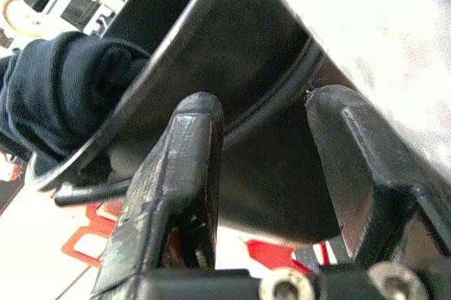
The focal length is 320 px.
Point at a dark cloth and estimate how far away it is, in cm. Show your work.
Position in the image: (55, 91)
Edge pixels: (19, 52), (106, 115)
Size in the image = √((106 − 19)² + (115 − 52)²) = 107 px
Physical size ≈ 5.9 cm
Depth = focal length × physical size ÷ size in the image = 320 × 5.9 ÷ 107 = 17.6 cm
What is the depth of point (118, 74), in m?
0.181
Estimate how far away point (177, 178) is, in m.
0.060
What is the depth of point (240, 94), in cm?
19.7
